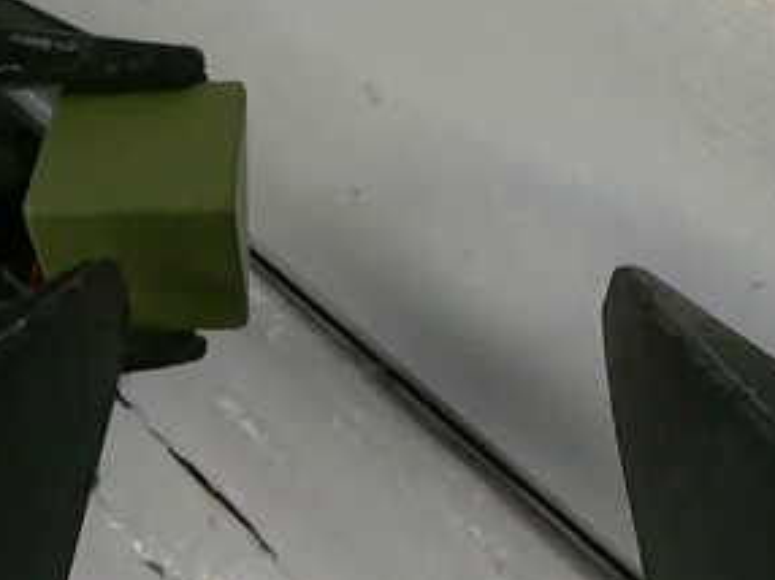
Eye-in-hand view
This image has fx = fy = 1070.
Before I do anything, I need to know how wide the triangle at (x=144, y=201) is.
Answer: 0.033 m.
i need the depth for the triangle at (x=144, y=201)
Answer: 0.153 m.
